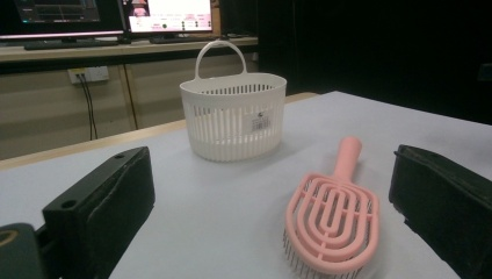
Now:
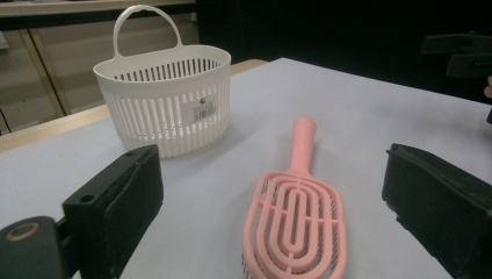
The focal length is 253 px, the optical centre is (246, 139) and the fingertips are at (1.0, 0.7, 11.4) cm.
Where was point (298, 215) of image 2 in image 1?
[336, 207]
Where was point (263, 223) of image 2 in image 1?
[304, 209]
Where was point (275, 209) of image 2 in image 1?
[315, 200]
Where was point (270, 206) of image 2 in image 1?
[311, 197]
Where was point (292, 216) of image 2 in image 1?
[330, 207]
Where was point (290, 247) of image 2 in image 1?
[326, 228]
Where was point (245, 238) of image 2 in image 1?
[288, 219]
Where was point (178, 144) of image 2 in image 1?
[236, 150]
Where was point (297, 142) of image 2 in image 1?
[341, 156]
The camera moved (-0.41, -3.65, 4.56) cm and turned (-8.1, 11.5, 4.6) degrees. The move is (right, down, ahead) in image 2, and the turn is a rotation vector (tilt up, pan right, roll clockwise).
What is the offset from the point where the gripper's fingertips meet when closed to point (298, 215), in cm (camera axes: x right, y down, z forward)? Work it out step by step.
Match in image 1: (336, 207)
Lens distortion: small
Corrected for the turn = (336, 207) rotated by (8.1, -11.5, -4.6) degrees = (284, 163)
Parallax in y = 163 - 215 = -52 px
Pixels from centre = 163 - 139 = 24 px
Depth = (focal length * move down - pixels from centre * move ahead) / parallax = (253 * (-3.65) - 24 * 4.56) / (-52) = (-923.45 - 109.44) / (-52) = -1032.89 / (-52) = 19.9 cm
Right of the camera = (x - centre x) * depth / focal length = (298 - 246) * 19.9 / 253 = 4.1 cm
Down from the camera = (y - centre y) * depth / focal length = (215 - 139) * 19.9 / 253 = 6.0 cm
Offset = (right, down, depth) - fingertips = (4.1, 6.0, 19.9) - (1.0, 0.7, 11.4) = (3.1, 5.3, 8.5) cm
Between the fingers? no
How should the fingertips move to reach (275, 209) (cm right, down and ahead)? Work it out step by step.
Match in image 1: (315, 200)
Lens distortion: small
Corrected for the turn = (315, 200) rotated by (8.1, -11.5, -4.6) degrees = (265, 158)
Parallax in y = 158 - 209 = -51 px
Pixels from centre = 158 - 139 = 19 px
Depth = (focal length * move down - pixels from centre * move ahead) / parallax = (253 * (-3.65) - 19 * 4.56) / (-51) = (-923.45 - 86.64) / (-51) = -1010.09 / (-51) = 19.8 cm
Right of the camera = (x - centre x) * depth / focal length = (275 - 246) * 19.8 / 253 = 2.3 cm
Down from the camera = (y - centre y) * depth / focal length = (209 - 139) * 19.8 / 253 = 5.5 cm
Offset = (right, down, depth) - fingertips = (2.3, 5.5, 19.8) - (1.0, 0.7, 11.4) = (1.3, 4.8, 8.4) cm
Between the fingers? no
